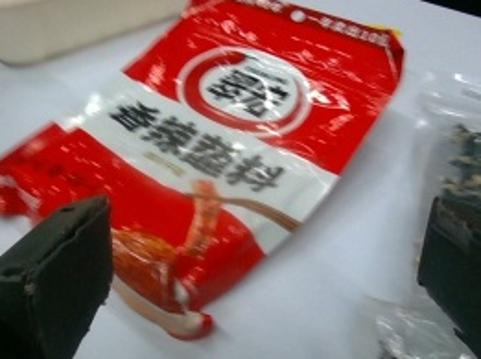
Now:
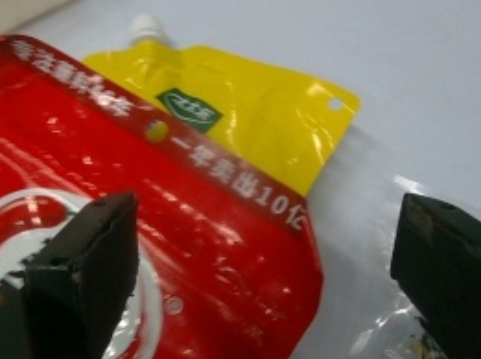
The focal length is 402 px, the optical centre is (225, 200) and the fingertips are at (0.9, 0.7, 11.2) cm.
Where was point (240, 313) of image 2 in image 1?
[355, 88]
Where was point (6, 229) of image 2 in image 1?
[209, 66]
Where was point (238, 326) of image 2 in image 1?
[356, 93]
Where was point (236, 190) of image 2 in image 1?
[347, 34]
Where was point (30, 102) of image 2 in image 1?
[219, 10]
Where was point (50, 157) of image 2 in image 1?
[233, 34]
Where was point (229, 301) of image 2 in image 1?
[348, 84]
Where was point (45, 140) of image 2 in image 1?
[229, 27]
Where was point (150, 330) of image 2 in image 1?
[305, 98]
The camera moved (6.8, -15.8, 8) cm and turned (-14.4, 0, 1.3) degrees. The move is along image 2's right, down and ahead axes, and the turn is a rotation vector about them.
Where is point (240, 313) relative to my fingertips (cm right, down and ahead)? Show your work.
Match in image 1: (355, 88)
Lens distortion: small
With the camera's turn undone = (355, 88) rotated by (14.4, 0, -1.3) degrees = (366, -35)
Disparity in y = -35 - 313 = -348 px
Pixels from centre = -35 - 200 = -235 px
Depth = (focal length × move down - pixels from centre × move ahead) / disparity = (402 × (-15.8) - (-235) × 8) / (-348) = (-6351.6 - (-1880)) / (-348) = -4471.6 / (-348) = 12.8 cm
Right of the camera = (x - centre x) × depth / focal length = (240 - 225) × 12.8 / 402 = 0.5 cm
Down from the camera = (y - centre y) × depth / focal length = (313 - 200) × 12.8 / 402 = 3.6 cm
Offset = (right, down, depth) - fingertips = (0.5, 3.6, 12.8) - (0.9, 0.7, 11.2) = (-0.4, 2.9, 1.6) cm
Is that point where the fingertips would close? no
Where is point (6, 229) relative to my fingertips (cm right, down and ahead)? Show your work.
Match in image 1: (209, 66)
Lens distortion: small
With the camera's turn undone = (209, 66) rotated by (14.4, 0, -1.3) degrees = (202, -59)
Disparity in y = -59 - 229 = -288 px
Pixels from centre = -59 - 200 = -259 px
Depth = (focal length × move down - pixels from centre × move ahead) / disparity = (402 × (-15.8) - (-259) × 8) / (-288) = (-6351.6 - (-2072)) / (-288) = -4279.6 / (-288) = 14.9 cm
Right of the camera = (x - centre x) × depth / focal length = (6 - 225) × 14.9 / 402 = -8.1 cm
Down from the camera = (y - centre y) × depth / focal length = (229 - 200) × 14.9 / 402 = 1.1 cm
Offset = (right, down, depth) - fingertips = (-8.1, 1.1, 14.9) - (0.9, 0.7, 11.2) = (-9.0, 0.4, 3.7) cm
Is that point where the fingertips would close? no
